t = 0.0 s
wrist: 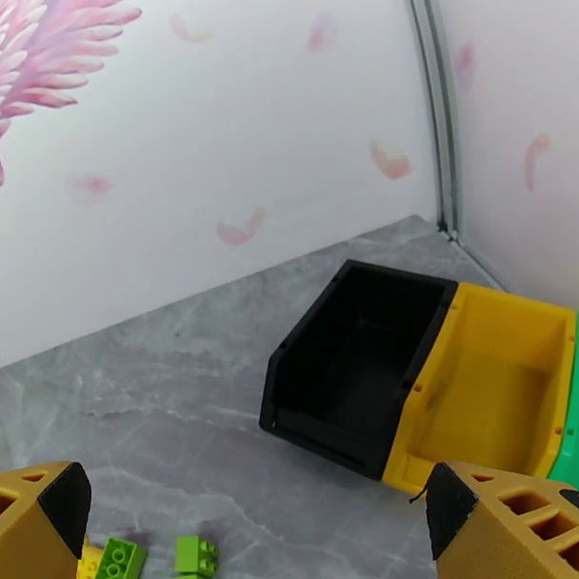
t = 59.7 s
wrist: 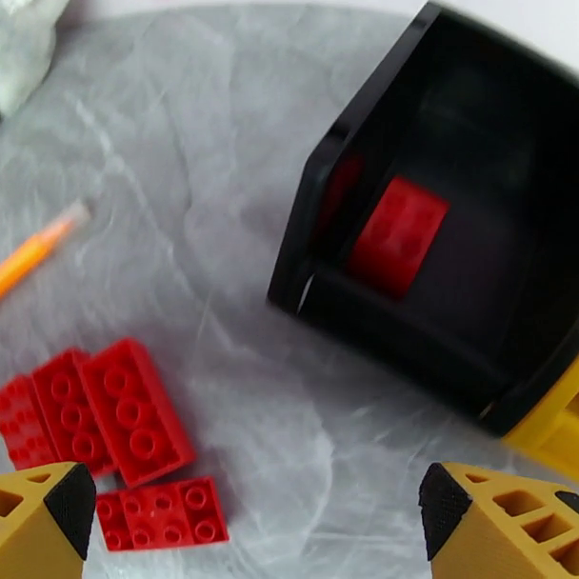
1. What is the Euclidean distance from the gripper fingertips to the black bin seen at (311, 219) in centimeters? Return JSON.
{"estimate_cm": 9.2}
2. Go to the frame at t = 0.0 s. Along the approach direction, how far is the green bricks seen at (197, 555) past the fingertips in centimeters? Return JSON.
{"estimate_cm": 7.6}
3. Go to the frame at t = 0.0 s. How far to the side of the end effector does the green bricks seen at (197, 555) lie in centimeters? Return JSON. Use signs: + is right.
{"right_cm": -4.4}
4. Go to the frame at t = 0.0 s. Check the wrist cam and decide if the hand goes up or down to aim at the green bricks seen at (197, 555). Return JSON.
{"estimate": "down"}
